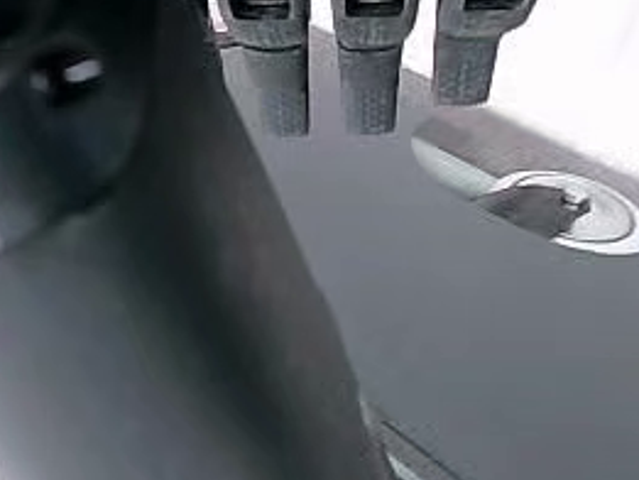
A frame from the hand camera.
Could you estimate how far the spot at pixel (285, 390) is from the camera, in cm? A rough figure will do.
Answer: Relative to the camera, the spot at pixel (285, 390) sits at a depth of 7 cm.
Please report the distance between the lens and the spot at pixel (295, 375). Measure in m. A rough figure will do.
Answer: In camera coordinates, the spot at pixel (295, 375) has a depth of 0.07 m.
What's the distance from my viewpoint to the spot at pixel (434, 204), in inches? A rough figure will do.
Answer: From the lens, the spot at pixel (434, 204) is about 23 in away.
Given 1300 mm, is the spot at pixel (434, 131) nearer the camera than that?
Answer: yes
